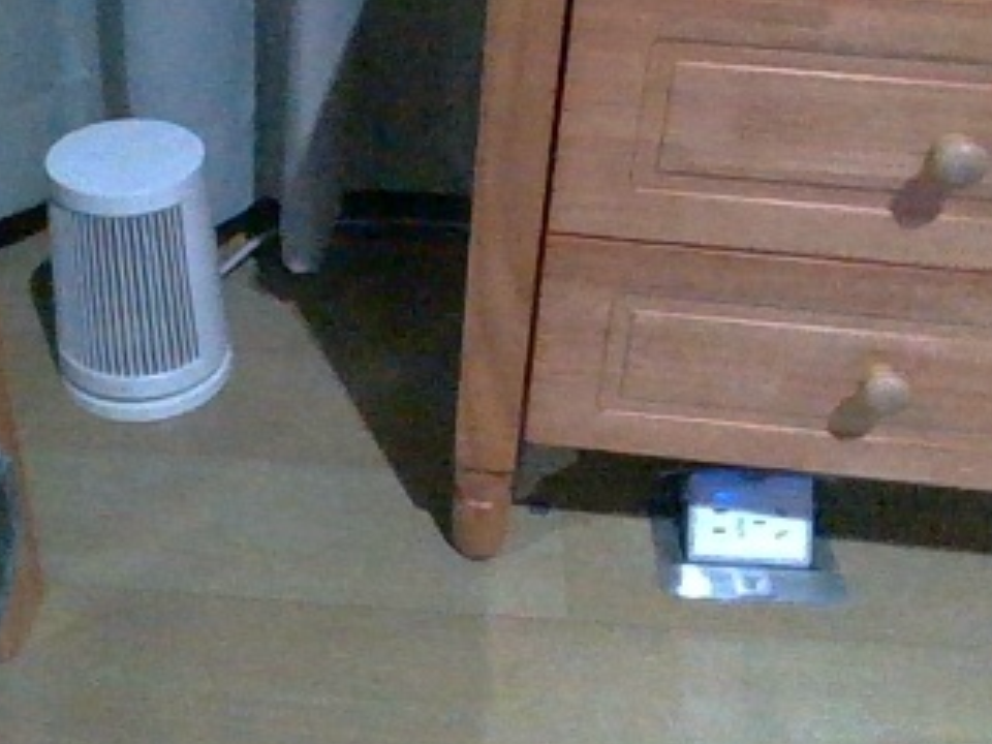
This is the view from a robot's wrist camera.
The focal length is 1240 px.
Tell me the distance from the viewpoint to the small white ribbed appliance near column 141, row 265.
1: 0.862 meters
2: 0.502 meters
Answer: 1
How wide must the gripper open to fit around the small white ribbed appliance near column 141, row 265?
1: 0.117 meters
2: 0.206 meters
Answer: 1
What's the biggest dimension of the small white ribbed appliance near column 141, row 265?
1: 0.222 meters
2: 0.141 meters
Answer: 1
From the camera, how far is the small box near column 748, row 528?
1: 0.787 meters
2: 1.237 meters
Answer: 1
